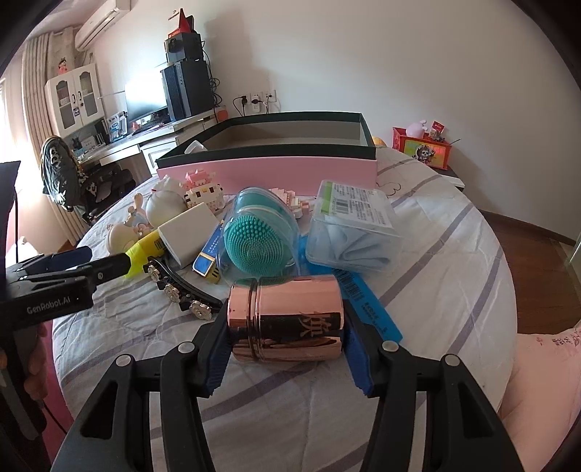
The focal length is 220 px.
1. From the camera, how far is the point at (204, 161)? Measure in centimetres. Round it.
Its depth is about 24 centimetres.
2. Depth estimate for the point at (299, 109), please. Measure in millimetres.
Its depth is about 1203 millimetres.
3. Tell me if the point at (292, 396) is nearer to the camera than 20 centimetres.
yep
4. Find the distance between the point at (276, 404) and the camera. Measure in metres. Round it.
Its depth is about 0.09 metres.
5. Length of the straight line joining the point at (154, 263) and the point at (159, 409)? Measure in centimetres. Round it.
~12 centimetres
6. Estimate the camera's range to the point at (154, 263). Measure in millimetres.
The point at (154, 263) sits about 167 millimetres away.
